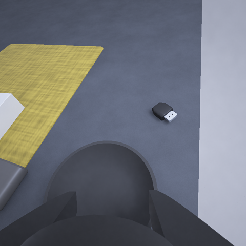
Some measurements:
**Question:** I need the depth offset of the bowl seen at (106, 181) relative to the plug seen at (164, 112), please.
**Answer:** Approximately -34 millimetres.

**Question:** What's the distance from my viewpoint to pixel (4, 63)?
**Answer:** That's 336 millimetres.

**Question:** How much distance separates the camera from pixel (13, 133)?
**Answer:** I'd estimate 217 millimetres.

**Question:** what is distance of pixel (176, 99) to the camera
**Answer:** Maybe 215 millimetres.

